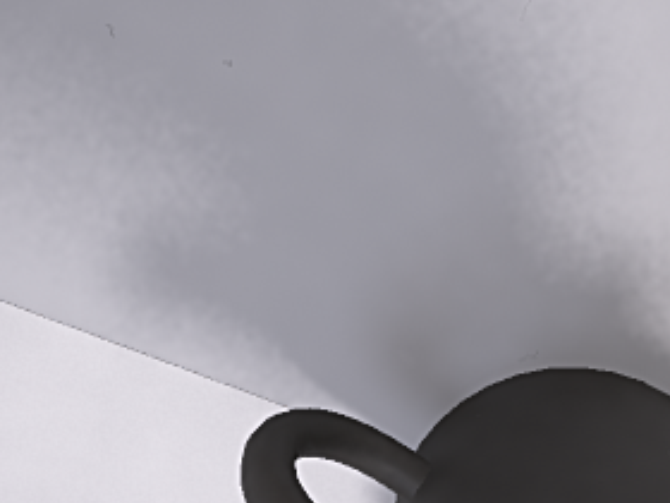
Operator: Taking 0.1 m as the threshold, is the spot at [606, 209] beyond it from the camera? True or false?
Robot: True.
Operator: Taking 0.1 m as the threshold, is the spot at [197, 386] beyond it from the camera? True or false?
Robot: True.
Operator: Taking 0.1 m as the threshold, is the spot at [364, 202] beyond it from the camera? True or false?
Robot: True.
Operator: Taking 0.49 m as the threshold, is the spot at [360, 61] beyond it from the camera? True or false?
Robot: False.
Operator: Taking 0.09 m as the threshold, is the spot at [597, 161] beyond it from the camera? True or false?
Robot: True.
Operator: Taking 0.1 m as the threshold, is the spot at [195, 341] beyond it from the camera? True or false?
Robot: True.
